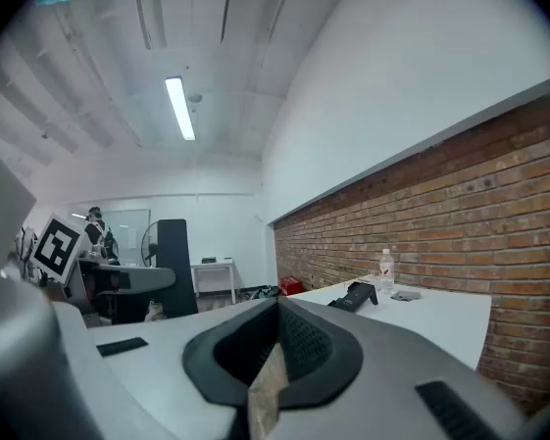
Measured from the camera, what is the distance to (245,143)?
10.066 ft

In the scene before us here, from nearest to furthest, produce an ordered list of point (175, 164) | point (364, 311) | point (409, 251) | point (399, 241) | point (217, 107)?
point (364, 311), point (409, 251), point (399, 241), point (217, 107), point (175, 164)

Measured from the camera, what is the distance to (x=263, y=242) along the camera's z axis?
319.0cm

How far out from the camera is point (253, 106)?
2090mm

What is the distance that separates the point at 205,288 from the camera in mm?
2720

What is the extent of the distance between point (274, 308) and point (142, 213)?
380.8 cm

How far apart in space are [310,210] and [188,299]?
1.611m

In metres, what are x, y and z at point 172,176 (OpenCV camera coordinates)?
(-2.288, -0.970, 2.868)

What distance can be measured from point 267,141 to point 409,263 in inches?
122.98

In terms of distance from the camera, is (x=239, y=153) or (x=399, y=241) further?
(x=239, y=153)

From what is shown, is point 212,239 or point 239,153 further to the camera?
point 239,153

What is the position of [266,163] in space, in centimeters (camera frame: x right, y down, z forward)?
(-18.8, -120.7, 303.2)

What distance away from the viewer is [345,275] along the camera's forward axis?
1113 mm

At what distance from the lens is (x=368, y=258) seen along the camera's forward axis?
0.903 meters

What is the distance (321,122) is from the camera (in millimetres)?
1139

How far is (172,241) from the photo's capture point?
7.90 inches

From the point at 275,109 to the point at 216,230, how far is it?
100.34 inches

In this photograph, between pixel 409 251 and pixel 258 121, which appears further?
pixel 258 121

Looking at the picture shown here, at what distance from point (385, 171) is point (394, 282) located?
2.226 ft

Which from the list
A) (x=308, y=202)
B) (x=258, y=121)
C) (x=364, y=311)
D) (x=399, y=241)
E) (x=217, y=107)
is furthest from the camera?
(x=258, y=121)

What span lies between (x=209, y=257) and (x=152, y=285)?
3.026 metres

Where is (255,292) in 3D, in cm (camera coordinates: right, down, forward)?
(-37.4, 136.9, 260.9)

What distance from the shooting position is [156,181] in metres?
2.754
